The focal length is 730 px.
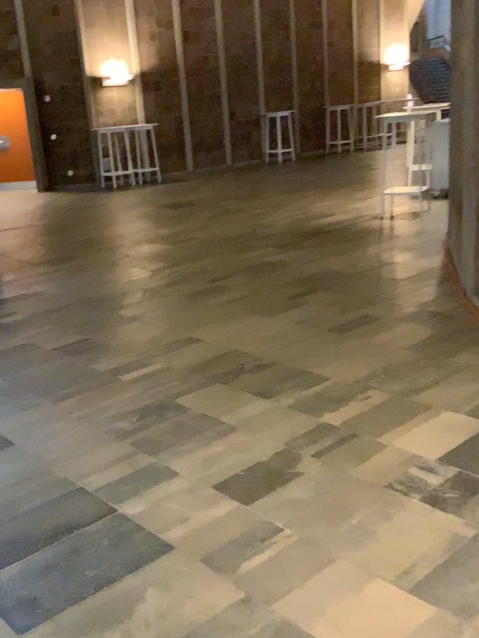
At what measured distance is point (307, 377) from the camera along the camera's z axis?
3959 millimetres

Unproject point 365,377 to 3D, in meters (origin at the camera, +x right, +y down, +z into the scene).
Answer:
(0.67, 0.32, 3.90)

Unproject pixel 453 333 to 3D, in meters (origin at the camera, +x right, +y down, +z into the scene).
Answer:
(1.31, 0.09, 4.46)

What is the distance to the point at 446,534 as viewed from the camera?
2.51m

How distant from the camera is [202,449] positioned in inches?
127

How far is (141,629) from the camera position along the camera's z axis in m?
2.14

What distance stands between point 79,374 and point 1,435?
0.78 metres

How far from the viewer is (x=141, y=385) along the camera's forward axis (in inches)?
157

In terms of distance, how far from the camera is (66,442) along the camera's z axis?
11.1 feet

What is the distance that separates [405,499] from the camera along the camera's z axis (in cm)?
273

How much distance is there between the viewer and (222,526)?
2.63m

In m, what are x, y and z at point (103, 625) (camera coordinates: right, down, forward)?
(-0.40, 0.91, 2.16)

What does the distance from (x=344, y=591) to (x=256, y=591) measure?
271 mm

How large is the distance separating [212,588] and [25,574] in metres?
0.64

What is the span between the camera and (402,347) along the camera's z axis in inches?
169
